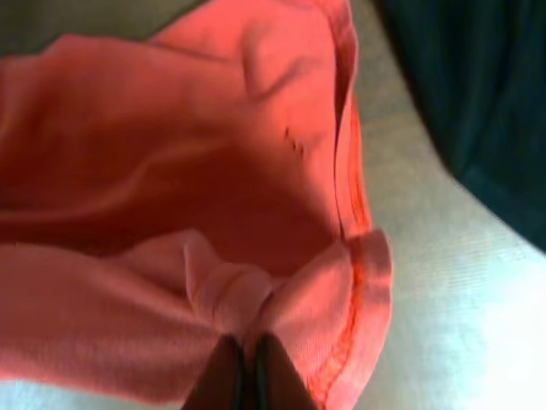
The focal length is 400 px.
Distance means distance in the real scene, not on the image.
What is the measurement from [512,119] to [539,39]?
0.039 m

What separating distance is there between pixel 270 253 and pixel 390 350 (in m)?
0.094

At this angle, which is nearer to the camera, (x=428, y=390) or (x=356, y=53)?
(x=356, y=53)

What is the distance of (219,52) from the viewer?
0.736ft

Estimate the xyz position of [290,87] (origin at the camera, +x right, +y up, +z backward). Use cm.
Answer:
(0.9, 6.4, -21.9)

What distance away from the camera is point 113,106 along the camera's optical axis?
0.767 feet

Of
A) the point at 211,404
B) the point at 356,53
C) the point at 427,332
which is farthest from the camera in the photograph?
the point at 427,332

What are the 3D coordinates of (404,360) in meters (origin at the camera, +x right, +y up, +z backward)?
(0.078, -0.092, -0.240)

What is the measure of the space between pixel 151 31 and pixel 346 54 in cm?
11.4

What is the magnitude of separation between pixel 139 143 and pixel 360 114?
0.129 metres

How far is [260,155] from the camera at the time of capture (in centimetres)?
22.5

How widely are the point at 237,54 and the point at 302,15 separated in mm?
41

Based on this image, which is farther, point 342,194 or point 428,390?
point 428,390

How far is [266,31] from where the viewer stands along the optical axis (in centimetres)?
21.7

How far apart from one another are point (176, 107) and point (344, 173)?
0.340 ft

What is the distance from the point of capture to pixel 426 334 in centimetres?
23.7

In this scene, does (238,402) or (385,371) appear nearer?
(238,402)

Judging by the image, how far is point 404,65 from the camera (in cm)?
21.7

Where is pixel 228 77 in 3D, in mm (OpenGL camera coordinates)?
(-25, 72, -225)

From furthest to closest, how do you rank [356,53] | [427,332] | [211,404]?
[427,332] > [356,53] > [211,404]

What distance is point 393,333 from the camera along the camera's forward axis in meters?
0.239

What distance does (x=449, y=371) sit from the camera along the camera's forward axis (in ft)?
0.780

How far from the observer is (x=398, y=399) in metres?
0.244
